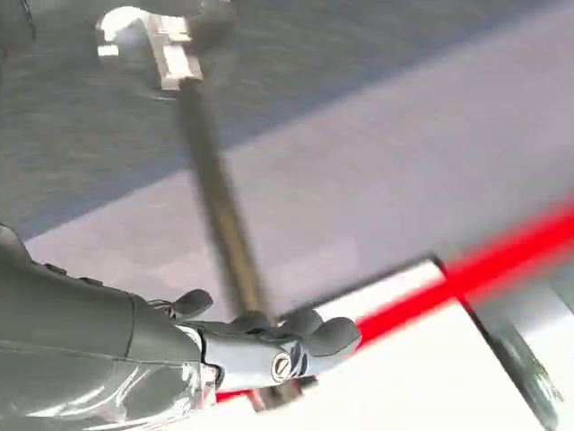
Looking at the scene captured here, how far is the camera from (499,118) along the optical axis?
1.840m

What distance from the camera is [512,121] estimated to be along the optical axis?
1.891 metres

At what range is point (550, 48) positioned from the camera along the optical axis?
5.108 ft

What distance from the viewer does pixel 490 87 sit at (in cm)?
163.8

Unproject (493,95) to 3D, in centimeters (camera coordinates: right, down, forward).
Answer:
(85.8, -50.1, 168.9)

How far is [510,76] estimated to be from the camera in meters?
1.623

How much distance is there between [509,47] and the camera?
1.485m

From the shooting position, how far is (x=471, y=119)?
1785 mm

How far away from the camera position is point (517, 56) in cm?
153.7

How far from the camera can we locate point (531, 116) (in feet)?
6.232
